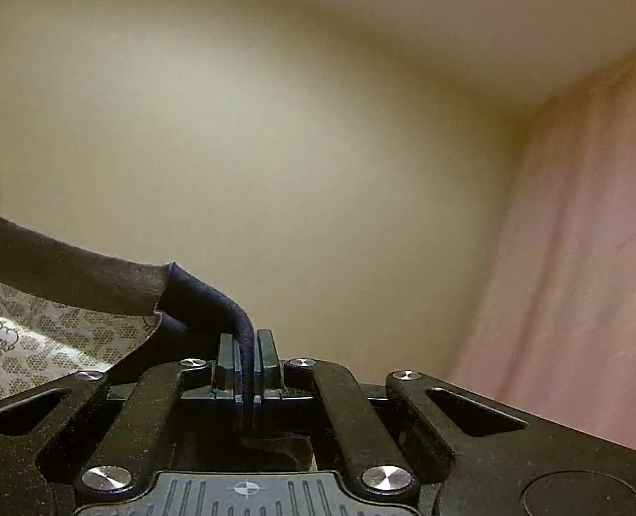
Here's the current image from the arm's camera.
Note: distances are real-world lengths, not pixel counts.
Checking: how far is pixel (494, 44) from pixel (299, 117)?

The distance is about 0.97 metres.

So how far away from us is pixel (307, 52) in this picture?

Looks like 2.11 metres.

How far away does pixel (335, 283) sit from the point where this was shot?

That's 2.03 metres.

